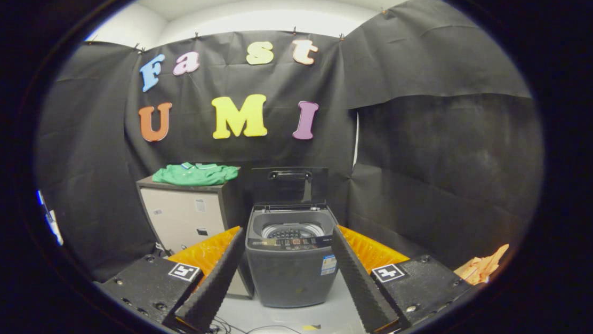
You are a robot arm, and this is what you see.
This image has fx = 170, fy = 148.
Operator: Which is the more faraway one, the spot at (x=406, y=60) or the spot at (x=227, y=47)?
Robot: The spot at (x=227, y=47).
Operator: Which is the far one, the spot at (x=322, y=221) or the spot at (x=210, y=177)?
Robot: The spot at (x=322, y=221).
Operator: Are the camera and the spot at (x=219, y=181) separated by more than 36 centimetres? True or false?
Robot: True.
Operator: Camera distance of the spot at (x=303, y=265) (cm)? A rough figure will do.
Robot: Approximately 57 centimetres.
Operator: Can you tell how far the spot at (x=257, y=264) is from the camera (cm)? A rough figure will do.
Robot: Approximately 56 centimetres.
